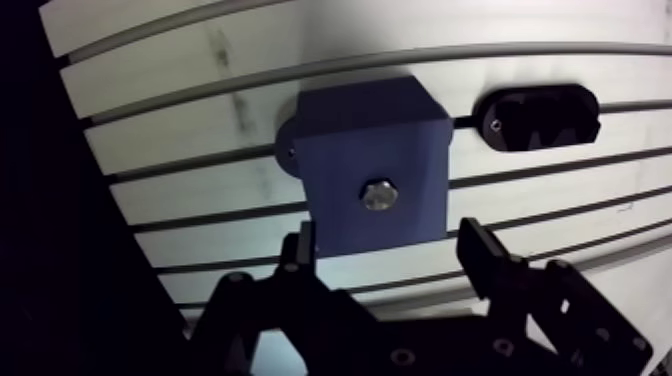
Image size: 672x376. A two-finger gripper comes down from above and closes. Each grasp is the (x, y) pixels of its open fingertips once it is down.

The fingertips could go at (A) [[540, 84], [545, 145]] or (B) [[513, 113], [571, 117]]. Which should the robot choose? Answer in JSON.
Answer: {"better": "A", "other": "too_narrow"}

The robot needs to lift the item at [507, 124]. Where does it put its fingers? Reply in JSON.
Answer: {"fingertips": [[537, 68], [548, 157]]}

